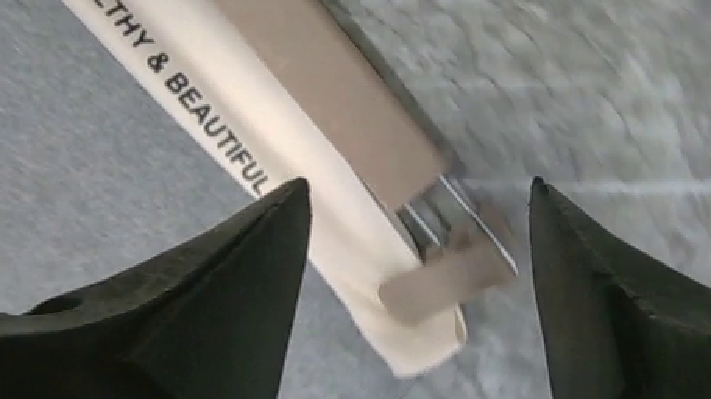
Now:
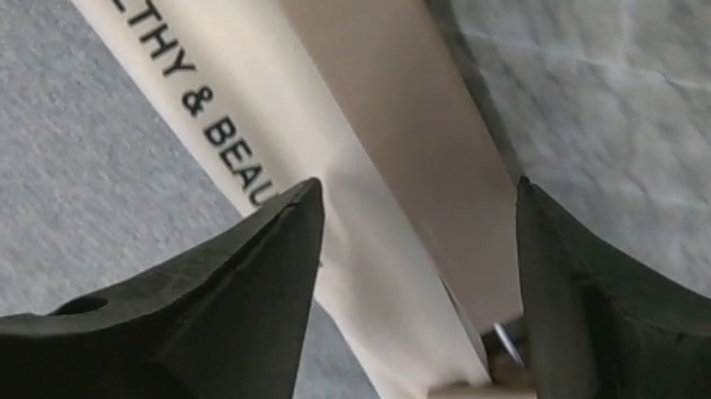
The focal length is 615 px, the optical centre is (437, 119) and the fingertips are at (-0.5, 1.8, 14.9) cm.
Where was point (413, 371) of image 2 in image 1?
[364, 276]
